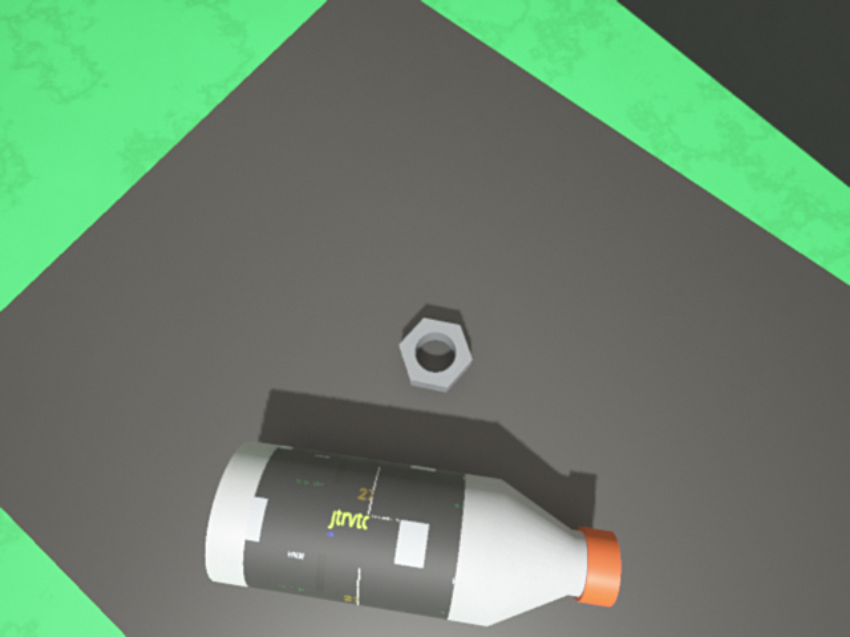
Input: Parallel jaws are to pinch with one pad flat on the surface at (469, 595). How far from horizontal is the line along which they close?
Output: 58°
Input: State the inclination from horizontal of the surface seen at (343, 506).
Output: 20°
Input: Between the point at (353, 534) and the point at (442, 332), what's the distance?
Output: 4 inches
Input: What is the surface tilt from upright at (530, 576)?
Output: 60°
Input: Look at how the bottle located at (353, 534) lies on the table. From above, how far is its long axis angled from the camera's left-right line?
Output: 8°
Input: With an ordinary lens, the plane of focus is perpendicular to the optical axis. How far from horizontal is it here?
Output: 15°
